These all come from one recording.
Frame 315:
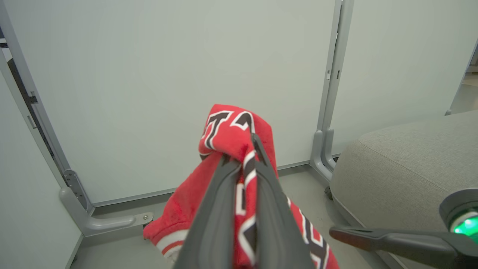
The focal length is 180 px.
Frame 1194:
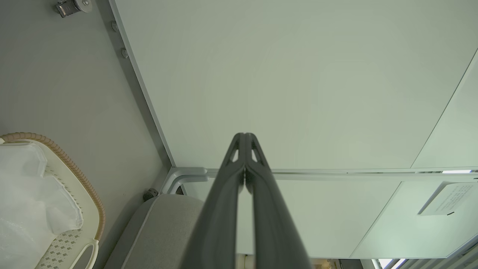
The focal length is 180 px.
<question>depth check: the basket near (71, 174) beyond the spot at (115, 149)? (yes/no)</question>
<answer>no</answer>
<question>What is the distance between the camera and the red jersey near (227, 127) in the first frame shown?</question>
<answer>~9.0 centimetres</answer>
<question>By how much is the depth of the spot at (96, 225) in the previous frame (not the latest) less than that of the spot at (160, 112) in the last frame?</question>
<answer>19.9 centimetres</answer>
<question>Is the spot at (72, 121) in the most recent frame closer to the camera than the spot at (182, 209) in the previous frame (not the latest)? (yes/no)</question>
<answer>no</answer>
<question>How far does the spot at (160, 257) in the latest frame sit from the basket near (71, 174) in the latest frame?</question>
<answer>~35.0 centimetres</answer>
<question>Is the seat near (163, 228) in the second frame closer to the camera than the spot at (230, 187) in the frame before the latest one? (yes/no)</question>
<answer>no</answer>
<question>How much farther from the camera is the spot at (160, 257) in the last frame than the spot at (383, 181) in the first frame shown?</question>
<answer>6.8 centimetres</answer>
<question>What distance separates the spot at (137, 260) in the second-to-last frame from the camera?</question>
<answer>~55.0 centimetres</answer>
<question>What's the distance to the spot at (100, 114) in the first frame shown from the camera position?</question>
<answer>~54.5 centimetres</answer>
